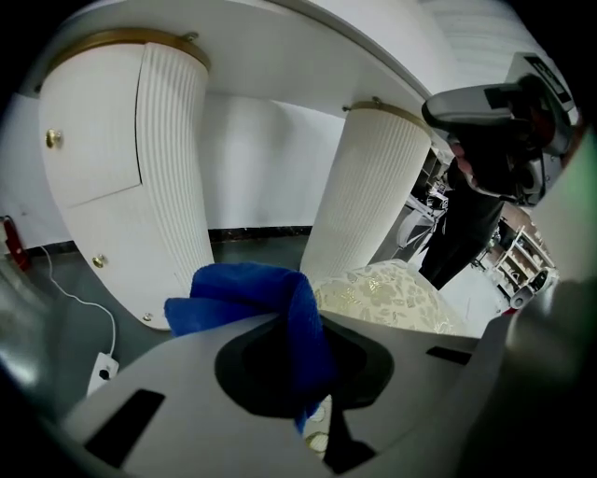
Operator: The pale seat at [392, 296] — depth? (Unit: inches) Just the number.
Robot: 5.9
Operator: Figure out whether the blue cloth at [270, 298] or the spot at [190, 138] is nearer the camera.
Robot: blue cloth at [270, 298]
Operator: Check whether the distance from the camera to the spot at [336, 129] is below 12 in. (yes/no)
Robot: no
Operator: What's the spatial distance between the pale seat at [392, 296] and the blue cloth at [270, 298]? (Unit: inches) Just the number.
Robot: 5.8
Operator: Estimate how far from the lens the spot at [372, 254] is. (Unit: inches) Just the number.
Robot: 20.2
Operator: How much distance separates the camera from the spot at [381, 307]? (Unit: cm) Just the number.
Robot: 13.5
